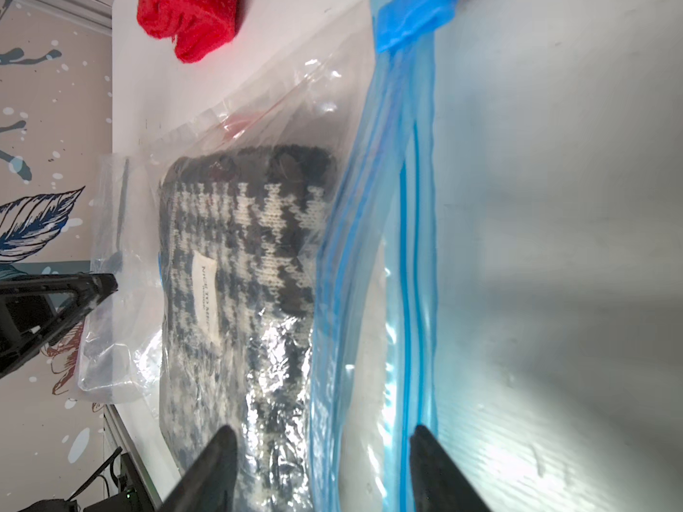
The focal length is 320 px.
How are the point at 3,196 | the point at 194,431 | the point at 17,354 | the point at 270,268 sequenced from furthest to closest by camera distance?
the point at 3,196, the point at 17,354, the point at 194,431, the point at 270,268

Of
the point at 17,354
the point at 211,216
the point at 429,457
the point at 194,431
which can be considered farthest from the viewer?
the point at 17,354

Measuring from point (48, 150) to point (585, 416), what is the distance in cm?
83.2

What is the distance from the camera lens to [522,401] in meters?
0.11

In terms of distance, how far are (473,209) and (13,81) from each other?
2.677 ft

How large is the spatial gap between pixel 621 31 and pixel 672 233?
0.170 ft

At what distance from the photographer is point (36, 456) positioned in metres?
0.59

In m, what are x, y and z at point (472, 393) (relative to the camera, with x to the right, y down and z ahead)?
(0.048, 0.047, 0.123)

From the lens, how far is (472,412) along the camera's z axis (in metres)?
0.12

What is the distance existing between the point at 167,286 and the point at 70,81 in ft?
2.11

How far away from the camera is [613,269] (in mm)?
96

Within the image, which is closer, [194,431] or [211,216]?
[211,216]

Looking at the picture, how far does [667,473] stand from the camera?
0.09 meters

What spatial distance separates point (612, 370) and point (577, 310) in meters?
0.02

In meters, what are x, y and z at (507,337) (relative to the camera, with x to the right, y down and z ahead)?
(0.056, 0.026, 0.115)

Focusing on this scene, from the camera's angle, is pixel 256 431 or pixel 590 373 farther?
pixel 256 431

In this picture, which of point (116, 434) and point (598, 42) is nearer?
point (598, 42)

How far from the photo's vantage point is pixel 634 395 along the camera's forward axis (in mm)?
94

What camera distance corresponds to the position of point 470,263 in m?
0.12

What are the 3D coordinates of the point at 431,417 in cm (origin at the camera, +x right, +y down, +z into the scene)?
(3.6, 6.0, 13.3)

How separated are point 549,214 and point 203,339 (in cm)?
18.0

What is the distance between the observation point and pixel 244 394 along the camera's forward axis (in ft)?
0.49

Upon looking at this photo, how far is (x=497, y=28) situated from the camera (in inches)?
4.46
